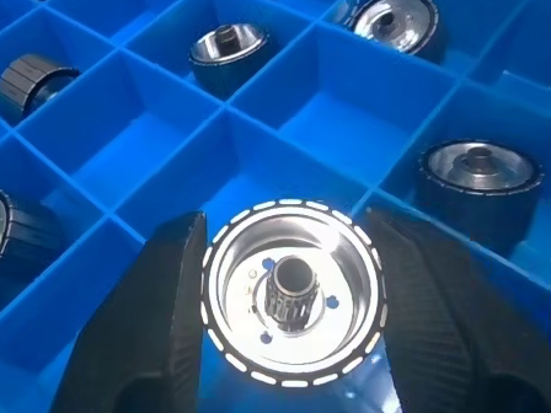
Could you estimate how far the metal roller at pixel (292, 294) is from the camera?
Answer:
9.3 cm from the camera.
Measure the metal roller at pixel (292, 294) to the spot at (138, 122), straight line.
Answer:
Around 13.3 cm, point to point.
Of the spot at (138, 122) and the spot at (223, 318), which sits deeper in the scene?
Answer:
The spot at (138, 122) is farther.
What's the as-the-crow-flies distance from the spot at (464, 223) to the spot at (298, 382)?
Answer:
It's about 8.0 cm.
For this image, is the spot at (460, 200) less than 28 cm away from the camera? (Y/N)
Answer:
Y
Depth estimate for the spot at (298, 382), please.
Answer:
About 9.2 cm from the camera.
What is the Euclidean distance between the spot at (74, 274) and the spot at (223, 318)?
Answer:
I get 6.6 cm.
